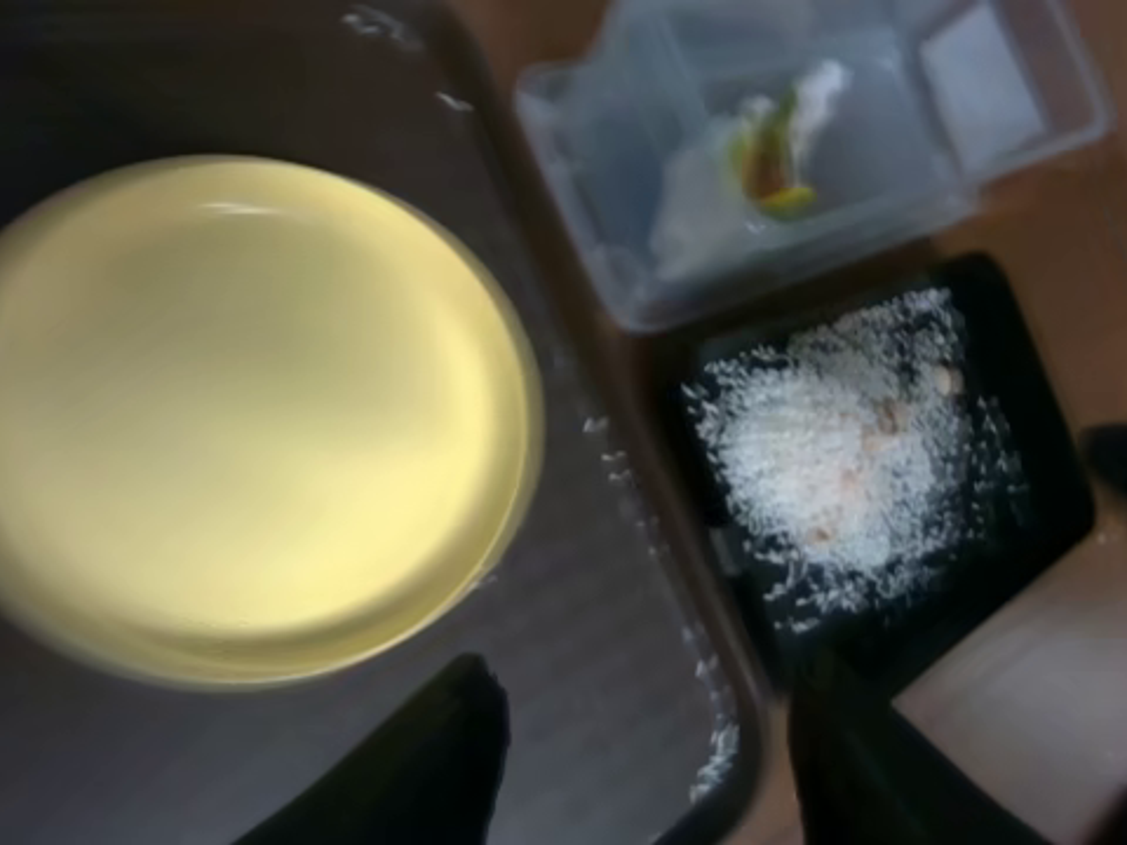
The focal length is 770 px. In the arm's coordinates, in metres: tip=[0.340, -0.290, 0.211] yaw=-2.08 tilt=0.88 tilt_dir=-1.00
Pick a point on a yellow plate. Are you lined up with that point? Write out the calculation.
Yellow plate: at (231, 390)
Where the gripper would land if lowered vertically: (333, 662)
Gap right in the picture: about -0.046 m
Gap up in the picture: about 0.092 m
Picture right, in the arm's axes = (cos(yaw), sin(yaw)) = (cos(-2.08), sin(-2.08)) = (-0.487, -0.873)
Picture up, in the arm's axes = (-sin(yaw), cos(yaw)) = (0.873, -0.487)
Move = gap right * picture right + gap up * picture up = -0.046 * (-0.487, -0.873) + 0.092 * (0.873, -0.487) = (0.103, -0.005) m
Goal = tip + move = (0.340, -0.290) + (0.103, -0.005) = (0.443, -0.295) m
Length of the move = sqrt(0.103^2 + (-0.005)^2) = 0.103 m
Lined up (within 0.02 m)? 0.103 >= 0.02, so no
